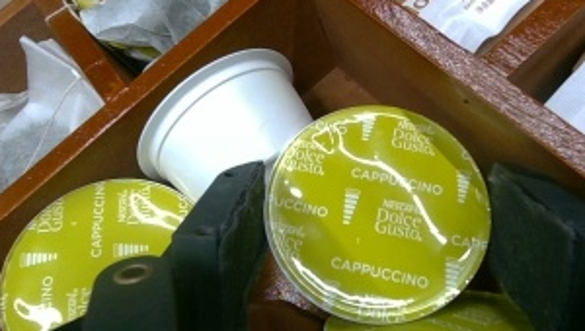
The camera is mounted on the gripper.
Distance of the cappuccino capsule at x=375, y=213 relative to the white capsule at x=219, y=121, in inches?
They're about 1.9 inches apart.
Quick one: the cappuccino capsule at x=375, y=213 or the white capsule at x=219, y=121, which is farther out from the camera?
The white capsule is the farther one.
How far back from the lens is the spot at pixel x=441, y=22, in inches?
About 4.4 inches.
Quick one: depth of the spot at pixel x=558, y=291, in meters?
Close to 0.063 meters.
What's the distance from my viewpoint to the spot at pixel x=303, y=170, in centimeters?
The depth is 8.8 centimeters.
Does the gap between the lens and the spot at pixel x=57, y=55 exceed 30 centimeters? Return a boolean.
false
